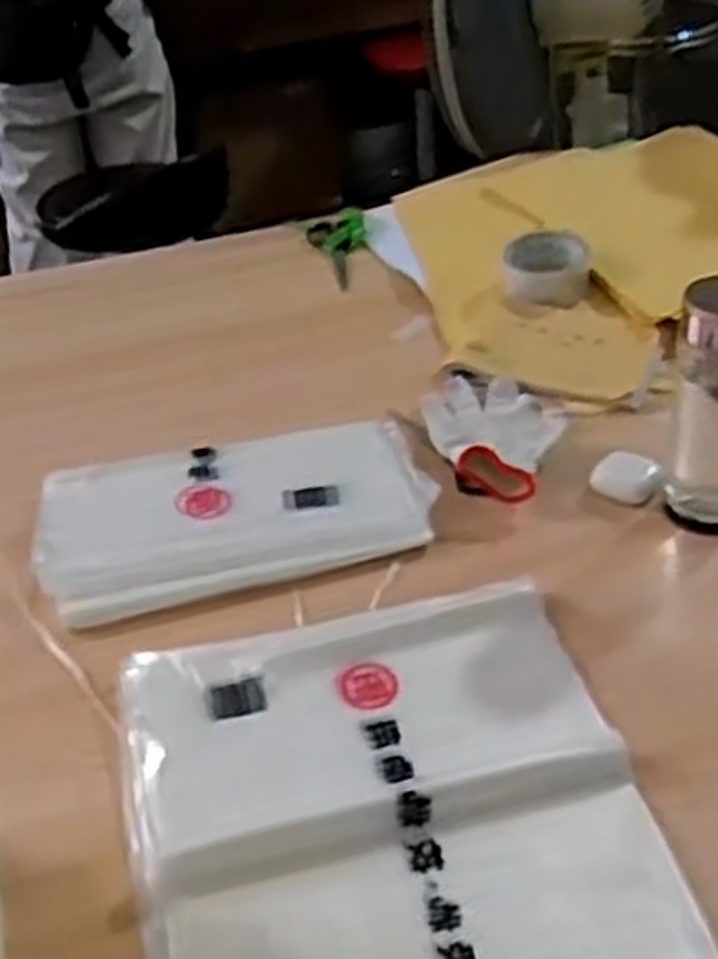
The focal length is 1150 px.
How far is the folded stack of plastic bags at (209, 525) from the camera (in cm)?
96.2
